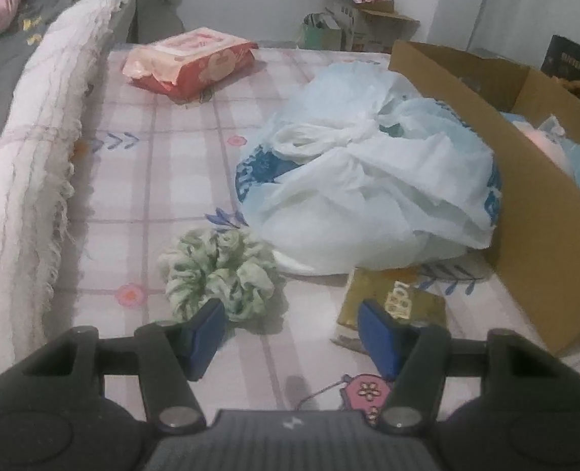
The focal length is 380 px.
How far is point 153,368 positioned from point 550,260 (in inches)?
11.75

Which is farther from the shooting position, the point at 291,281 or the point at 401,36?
the point at 401,36

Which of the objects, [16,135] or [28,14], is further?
[28,14]

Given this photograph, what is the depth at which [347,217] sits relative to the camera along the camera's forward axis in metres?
0.259

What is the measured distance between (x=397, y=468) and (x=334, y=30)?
74.61 inches

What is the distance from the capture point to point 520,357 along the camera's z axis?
0.258 feet

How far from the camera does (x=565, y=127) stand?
440mm

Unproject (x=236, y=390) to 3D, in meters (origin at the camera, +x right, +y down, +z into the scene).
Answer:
(-0.034, 0.098, 0.220)

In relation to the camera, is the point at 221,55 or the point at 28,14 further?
the point at 28,14

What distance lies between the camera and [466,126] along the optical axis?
29.4cm

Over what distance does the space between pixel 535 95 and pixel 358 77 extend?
0.387 metres

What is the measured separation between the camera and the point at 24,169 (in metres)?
0.242

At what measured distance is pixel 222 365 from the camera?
0.758 ft

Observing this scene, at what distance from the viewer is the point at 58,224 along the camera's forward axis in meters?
0.251

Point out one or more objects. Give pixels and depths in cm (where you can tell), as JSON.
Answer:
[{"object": "small gold pack", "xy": [394, 304]}, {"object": "white bag", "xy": [369, 177], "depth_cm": 26.1}, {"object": "box", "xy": [556, 228], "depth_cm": 24.2}, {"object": "red wipes pack", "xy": [192, 68], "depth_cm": 44.4}, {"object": "checked sheet", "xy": [166, 157], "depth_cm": 37.3}, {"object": "green scrunchie", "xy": [220, 271], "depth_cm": 24.6}]

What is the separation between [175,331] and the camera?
0.101 meters

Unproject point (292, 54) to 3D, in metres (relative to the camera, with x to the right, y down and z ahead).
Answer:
(0.004, -0.329, 0.629)

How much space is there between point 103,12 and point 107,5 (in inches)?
3.55
